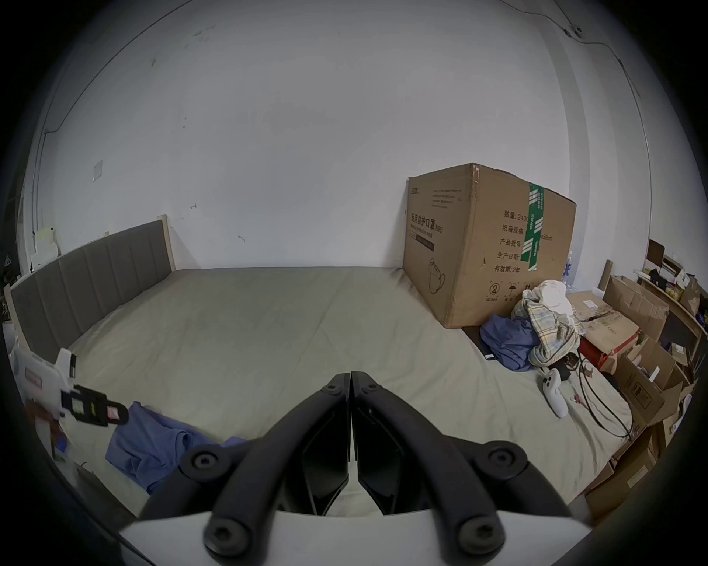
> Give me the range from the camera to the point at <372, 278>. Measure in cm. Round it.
100 centimetres.
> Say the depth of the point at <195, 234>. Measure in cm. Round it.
105 centimetres.
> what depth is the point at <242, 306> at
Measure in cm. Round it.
71 centimetres.
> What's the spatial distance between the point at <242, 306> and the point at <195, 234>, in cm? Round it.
77 centimetres.
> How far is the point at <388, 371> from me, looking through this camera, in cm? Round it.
45 centimetres.
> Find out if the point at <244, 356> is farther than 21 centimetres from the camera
Yes.
